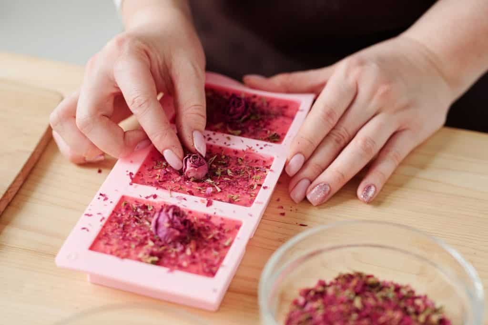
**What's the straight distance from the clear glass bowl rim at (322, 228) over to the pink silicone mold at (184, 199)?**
It's about 10.7 cm.

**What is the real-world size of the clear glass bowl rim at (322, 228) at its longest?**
About 13.6 cm, I think.

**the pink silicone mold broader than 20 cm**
nope

